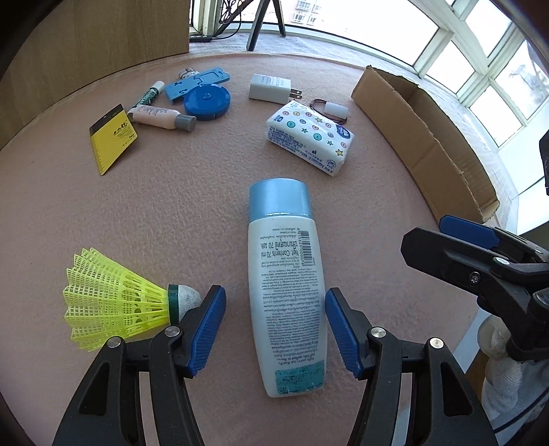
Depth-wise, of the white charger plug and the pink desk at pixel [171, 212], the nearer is the pink desk.
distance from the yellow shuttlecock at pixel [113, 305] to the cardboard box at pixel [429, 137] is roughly 12.2 in
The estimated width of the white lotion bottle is 1.7 in.
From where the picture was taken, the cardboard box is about 6.9 in away.
